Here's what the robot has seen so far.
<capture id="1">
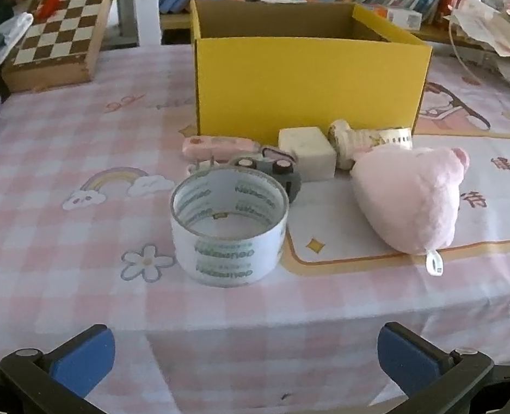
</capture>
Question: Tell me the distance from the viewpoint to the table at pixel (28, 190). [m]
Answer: Roughly 0.347 m

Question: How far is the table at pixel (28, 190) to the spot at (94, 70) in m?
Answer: Roughly 0.323 m

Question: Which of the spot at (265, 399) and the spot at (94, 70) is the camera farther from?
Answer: The spot at (94, 70)

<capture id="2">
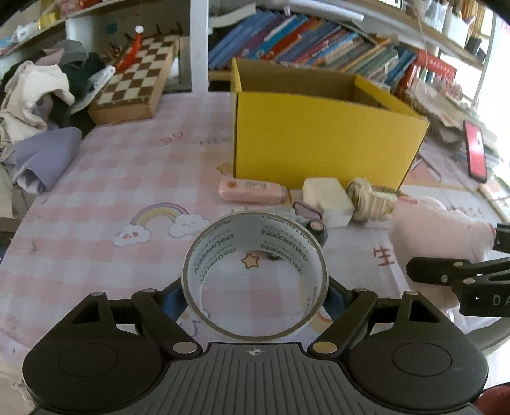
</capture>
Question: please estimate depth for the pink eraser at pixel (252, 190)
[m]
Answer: Roughly 0.249 m

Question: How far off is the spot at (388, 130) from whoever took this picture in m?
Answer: Roughly 0.225 m

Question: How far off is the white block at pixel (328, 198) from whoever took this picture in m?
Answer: Roughly 0.236 m

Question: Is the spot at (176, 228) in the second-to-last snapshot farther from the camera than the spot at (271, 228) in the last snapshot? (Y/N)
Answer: Y

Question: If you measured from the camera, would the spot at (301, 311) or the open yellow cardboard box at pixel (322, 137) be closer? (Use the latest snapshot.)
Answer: The spot at (301, 311)

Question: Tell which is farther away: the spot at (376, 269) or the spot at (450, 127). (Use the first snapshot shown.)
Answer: The spot at (450, 127)

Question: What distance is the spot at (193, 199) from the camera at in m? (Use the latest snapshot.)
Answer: Roughly 0.258 m

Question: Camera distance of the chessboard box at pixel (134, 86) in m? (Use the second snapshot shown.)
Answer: Roughly 0.376 m

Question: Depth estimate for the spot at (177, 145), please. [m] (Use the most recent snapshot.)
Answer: Roughly 0.337 m

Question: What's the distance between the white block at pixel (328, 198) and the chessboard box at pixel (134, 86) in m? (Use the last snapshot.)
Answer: Roughly 0.424 m

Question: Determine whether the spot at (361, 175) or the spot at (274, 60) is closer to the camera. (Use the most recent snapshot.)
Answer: The spot at (361, 175)

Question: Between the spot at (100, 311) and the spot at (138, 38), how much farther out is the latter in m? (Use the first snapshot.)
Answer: Roughly 0.422 m

